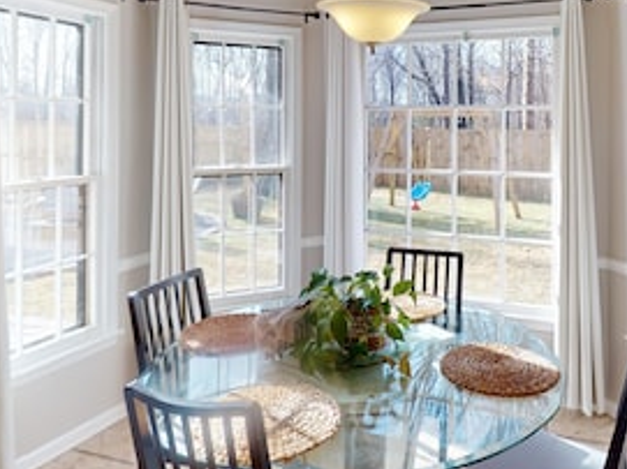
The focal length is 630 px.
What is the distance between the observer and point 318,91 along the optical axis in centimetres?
393

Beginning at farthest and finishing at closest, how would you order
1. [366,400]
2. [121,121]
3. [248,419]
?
[121,121], [366,400], [248,419]

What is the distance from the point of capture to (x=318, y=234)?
4061 millimetres

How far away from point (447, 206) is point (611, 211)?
3.16 ft

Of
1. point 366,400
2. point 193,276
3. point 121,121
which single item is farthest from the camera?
point 121,121

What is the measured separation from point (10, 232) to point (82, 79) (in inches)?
33.4

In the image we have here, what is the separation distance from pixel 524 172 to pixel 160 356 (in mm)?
2207

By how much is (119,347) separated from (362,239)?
150 centimetres

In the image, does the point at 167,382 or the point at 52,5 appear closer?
the point at 167,382

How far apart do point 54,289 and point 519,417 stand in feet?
8.04

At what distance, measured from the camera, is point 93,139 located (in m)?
3.45

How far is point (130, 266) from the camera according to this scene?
12.0ft

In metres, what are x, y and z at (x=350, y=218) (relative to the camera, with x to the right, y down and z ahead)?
(0.26, -0.11, 3.99)

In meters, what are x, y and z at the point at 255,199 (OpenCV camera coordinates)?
(-0.33, -0.23, 4.01)

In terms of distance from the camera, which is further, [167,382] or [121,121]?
[121,121]

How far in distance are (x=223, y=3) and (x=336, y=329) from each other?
93.7 inches

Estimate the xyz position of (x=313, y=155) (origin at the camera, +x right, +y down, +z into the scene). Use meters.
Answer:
(0.02, -0.51, 3.99)

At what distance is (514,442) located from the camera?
1.69 m

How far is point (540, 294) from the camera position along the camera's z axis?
3.54m

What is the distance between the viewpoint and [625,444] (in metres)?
1.71

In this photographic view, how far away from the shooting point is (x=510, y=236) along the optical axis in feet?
11.8

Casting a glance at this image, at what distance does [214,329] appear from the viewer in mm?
2598

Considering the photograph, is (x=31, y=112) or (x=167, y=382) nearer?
(x=167, y=382)
